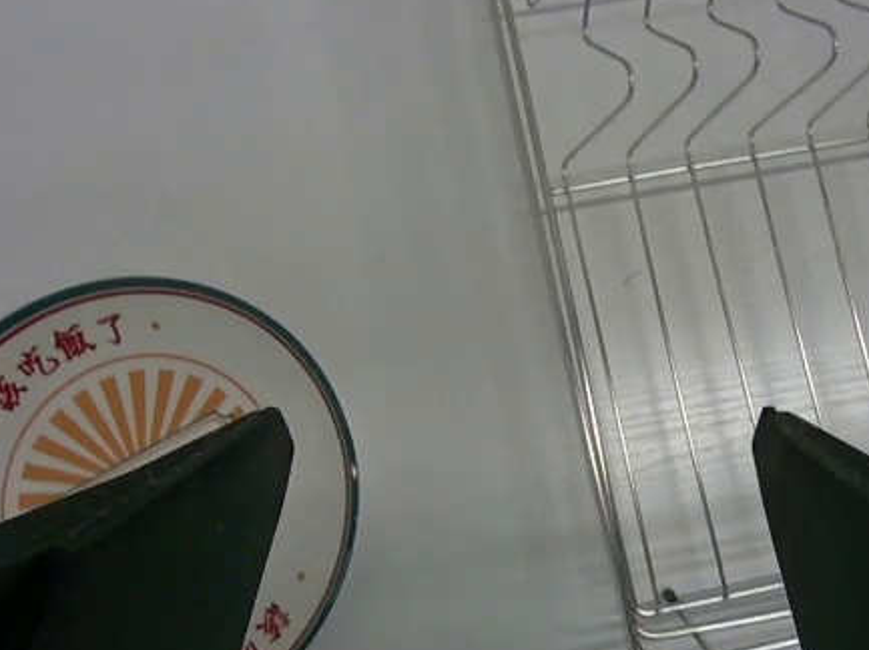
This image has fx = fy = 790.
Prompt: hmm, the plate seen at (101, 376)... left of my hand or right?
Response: From the hand's current position, the plate seen at (101, 376) is to the left.

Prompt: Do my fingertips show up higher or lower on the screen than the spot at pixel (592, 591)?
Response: In the frame, the fingertips appear higher than the spot at pixel (592, 591).

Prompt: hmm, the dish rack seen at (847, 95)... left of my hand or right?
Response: From the hand's current position, the dish rack is to the right.

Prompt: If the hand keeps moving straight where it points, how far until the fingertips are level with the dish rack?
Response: Projected onto the approach axis, the distance from the fingertips to the dish rack comes to 10.8 in.

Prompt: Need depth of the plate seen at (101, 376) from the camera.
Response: The z-distance from the camera to the plate seen at (101, 376) is 14.0 in.

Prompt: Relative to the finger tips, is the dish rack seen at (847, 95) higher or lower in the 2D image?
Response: In the 2D image, the dish rack seen at (847, 95) appears higher than the finger tips.

